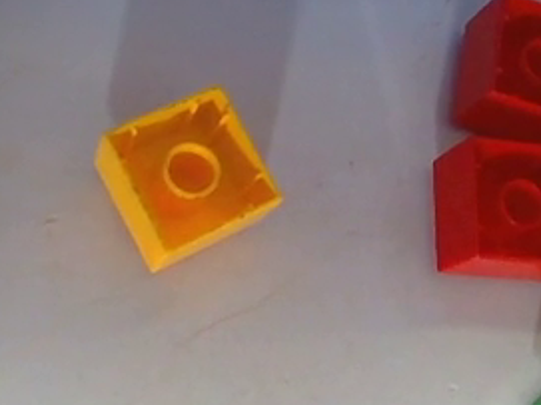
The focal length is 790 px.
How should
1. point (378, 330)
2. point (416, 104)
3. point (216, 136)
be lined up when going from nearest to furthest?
1. point (216, 136)
2. point (378, 330)
3. point (416, 104)

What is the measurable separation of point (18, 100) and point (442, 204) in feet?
0.368

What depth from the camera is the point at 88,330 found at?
18.1 cm

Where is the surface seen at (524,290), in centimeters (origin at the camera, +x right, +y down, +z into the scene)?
(6.9, 2.4, 22.1)

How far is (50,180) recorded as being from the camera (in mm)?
189

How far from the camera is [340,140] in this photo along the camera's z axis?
217mm

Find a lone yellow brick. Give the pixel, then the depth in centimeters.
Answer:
(186, 178), 17.8 centimeters

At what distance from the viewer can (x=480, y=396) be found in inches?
8.19

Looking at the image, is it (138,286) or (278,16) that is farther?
(278,16)

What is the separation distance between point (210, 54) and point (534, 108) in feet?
0.279

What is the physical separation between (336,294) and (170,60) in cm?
7.5

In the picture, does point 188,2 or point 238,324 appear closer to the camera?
point 238,324

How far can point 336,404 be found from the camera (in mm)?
195

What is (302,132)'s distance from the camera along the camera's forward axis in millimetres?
214

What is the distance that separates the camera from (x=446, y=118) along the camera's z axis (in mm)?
229

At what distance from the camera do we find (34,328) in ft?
0.583

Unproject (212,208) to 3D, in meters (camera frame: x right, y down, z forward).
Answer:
(-0.013, 0.001, 0.177)

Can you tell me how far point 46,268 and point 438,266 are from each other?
10.1 cm
